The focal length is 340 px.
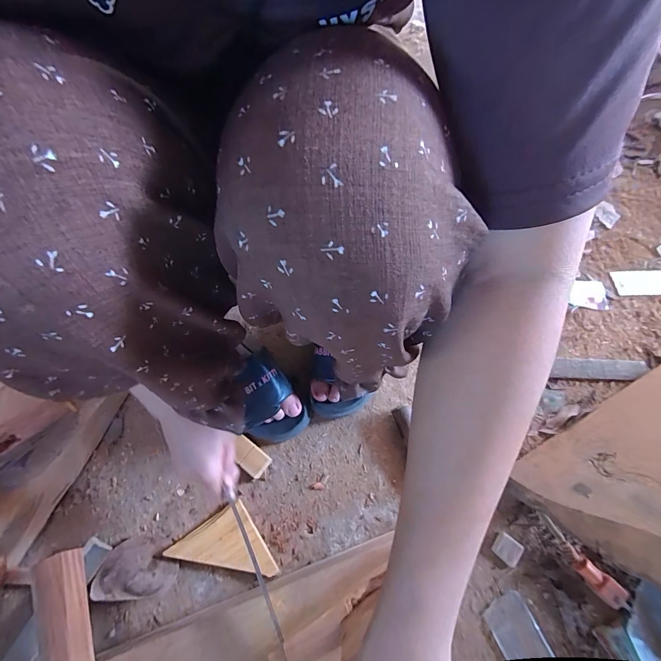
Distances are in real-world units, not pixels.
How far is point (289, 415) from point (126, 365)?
0.374m

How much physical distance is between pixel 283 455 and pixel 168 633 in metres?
0.232

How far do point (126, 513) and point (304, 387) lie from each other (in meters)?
0.310

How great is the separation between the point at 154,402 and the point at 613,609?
0.619 metres

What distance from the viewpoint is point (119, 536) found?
478 millimetres

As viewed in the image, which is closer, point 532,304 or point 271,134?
point 271,134

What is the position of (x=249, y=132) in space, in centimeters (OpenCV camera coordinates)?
(-2.8, -6.9, 11.8)

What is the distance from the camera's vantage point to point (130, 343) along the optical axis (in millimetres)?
145

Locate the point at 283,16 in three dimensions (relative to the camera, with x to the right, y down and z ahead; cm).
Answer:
(-2.3, -15.4, 16.7)

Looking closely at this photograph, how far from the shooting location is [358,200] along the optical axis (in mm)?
109

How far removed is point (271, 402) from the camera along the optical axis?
48.1cm

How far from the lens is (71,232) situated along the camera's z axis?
10.9 cm

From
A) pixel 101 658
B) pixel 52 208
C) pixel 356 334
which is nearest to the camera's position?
pixel 52 208

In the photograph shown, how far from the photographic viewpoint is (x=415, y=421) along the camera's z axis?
0.686 ft

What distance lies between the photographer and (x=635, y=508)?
0.338 metres

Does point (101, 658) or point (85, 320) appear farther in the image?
point (101, 658)

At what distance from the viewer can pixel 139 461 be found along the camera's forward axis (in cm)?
51.8

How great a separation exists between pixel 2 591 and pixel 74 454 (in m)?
0.176

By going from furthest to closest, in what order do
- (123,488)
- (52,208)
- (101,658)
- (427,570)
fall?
(123,488)
(101,658)
(427,570)
(52,208)

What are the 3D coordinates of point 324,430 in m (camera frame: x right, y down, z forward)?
(-0.009, 0.158, 0.537)

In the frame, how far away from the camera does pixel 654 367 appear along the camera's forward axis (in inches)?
22.17

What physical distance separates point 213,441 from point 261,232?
31.8 centimetres

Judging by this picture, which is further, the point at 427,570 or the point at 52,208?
the point at 427,570
